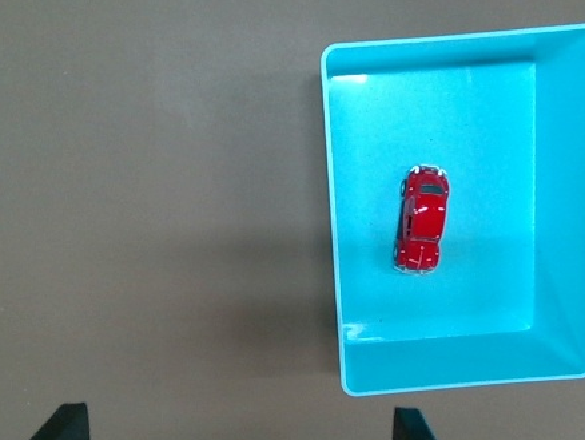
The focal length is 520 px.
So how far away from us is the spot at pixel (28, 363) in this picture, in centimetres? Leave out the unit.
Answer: 57.4
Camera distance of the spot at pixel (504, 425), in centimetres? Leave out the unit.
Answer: 60.0
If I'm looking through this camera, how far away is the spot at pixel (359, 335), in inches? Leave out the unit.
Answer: 22.8
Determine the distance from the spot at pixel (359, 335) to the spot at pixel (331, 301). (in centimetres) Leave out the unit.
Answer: 5.1
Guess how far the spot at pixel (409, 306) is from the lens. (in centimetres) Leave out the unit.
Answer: 57.7
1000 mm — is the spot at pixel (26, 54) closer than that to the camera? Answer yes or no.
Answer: yes
